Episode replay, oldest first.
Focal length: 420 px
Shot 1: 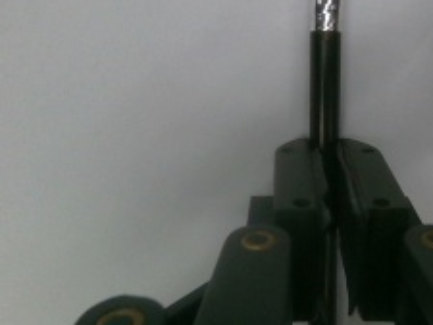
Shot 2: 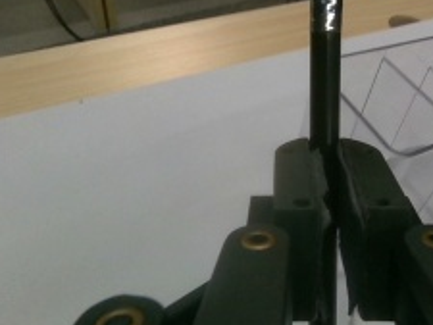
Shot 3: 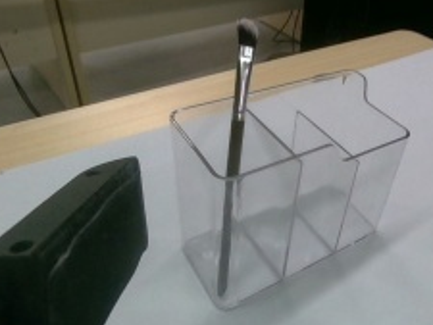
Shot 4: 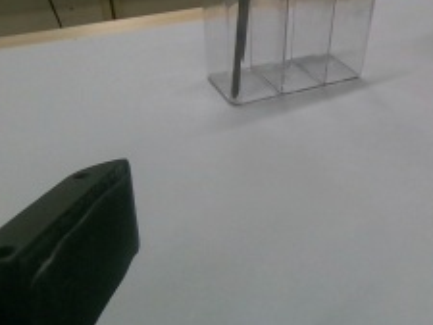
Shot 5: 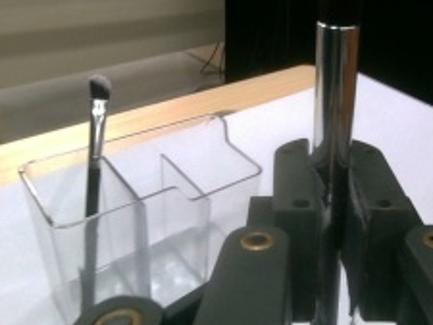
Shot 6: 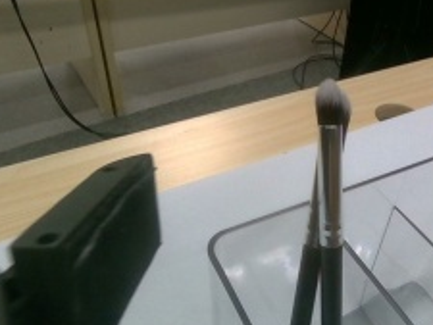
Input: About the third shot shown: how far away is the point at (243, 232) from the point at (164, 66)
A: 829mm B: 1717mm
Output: B
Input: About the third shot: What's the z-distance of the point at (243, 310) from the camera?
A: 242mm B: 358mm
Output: A
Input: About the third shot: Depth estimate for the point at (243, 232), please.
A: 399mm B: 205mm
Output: B
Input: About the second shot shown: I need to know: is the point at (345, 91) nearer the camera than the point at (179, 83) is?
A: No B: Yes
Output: B
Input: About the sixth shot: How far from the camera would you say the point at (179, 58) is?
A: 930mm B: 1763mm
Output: B
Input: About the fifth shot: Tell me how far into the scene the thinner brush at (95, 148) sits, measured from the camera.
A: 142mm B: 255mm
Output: B
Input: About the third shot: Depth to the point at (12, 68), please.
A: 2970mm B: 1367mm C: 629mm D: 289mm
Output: B
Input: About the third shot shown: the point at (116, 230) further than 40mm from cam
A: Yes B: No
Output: A
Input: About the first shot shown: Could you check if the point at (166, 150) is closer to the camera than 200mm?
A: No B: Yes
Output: B
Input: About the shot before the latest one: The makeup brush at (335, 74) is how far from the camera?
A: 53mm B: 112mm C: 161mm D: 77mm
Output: D
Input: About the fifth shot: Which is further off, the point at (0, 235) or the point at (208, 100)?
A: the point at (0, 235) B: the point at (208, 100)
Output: B
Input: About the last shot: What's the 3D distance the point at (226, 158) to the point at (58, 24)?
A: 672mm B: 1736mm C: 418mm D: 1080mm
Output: D
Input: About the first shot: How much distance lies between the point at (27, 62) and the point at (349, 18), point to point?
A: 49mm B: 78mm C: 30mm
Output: B
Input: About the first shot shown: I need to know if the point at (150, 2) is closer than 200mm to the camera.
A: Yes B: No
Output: A
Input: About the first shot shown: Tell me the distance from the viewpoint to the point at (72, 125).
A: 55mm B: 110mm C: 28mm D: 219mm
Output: B
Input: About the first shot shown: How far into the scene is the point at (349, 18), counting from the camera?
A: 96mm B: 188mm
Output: A
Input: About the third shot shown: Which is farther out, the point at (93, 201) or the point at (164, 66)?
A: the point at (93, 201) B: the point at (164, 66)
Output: B
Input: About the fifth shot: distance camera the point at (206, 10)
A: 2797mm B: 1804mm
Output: B
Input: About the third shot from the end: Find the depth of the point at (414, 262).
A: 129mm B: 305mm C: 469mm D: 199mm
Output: D
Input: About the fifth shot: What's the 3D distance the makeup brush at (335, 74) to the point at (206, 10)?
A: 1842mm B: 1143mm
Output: A
